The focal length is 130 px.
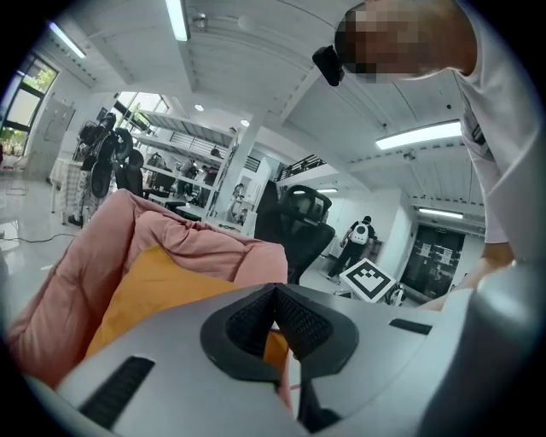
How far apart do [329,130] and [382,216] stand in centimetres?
255.1

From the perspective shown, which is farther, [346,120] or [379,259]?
[379,259]

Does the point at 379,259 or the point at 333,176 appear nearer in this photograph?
the point at 379,259

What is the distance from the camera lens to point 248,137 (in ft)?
7.245

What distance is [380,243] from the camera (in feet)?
8.692

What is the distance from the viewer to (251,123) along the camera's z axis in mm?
2156

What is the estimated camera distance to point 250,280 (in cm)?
34.3

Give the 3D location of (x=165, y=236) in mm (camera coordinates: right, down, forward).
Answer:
(-318, 51, 311)

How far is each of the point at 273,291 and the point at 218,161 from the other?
200.8cm

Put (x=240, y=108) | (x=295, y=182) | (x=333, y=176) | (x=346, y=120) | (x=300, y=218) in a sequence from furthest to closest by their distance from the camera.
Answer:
(x=295, y=182) → (x=333, y=176) → (x=240, y=108) → (x=346, y=120) → (x=300, y=218)

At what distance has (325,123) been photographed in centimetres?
199.9

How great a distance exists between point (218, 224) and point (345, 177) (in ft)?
11.513

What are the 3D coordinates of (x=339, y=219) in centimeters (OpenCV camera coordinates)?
(222.8, 0.5, 405.6)

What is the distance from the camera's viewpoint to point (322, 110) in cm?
173.0

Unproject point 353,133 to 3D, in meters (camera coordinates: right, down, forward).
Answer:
(1.500, -1.619, 1.928)

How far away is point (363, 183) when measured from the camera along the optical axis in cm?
314.6

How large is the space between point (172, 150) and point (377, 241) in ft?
15.933

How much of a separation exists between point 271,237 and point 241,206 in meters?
4.050

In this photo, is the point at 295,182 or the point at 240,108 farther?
the point at 295,182

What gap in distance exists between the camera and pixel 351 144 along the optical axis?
7.334 feet

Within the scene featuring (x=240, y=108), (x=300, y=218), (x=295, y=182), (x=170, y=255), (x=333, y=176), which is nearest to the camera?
(x=170, y=255)

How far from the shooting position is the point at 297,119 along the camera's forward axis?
2.164m

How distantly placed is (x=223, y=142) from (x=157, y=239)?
7.452ft
